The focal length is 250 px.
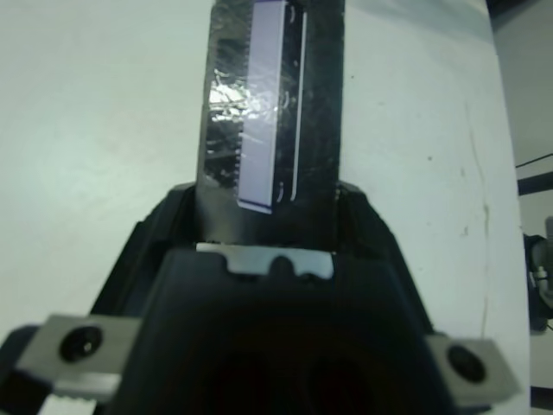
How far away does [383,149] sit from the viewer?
7.58 inches

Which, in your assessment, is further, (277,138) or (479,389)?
(277,138)

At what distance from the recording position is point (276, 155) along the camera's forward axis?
10.4 centimetres

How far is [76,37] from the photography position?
155mm

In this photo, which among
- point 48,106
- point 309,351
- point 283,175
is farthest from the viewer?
point 48,106

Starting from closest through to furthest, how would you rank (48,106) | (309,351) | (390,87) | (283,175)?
(309,351)
(283,175)
(48,106)
(390,87)

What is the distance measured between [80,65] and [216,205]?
13.2 cm

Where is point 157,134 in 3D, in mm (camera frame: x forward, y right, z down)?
(151, -61, -44)

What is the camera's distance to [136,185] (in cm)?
13.9

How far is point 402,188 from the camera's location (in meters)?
0.186

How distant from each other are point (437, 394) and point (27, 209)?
16.8 cm

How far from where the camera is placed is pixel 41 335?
4.5cm

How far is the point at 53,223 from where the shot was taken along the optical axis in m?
0.124

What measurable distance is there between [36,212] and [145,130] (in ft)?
0.226

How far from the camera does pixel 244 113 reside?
0.106 m

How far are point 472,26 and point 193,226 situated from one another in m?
0.371

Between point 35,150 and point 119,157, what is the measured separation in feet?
0.134

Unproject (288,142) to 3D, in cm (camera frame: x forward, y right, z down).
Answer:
(10.5, 1.1, -2.8)

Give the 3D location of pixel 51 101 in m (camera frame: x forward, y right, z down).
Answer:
(0.141, -0.118, -0.060)

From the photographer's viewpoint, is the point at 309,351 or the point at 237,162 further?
the point at 237,162

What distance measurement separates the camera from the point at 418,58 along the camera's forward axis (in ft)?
0.756

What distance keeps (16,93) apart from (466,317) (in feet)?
1.013
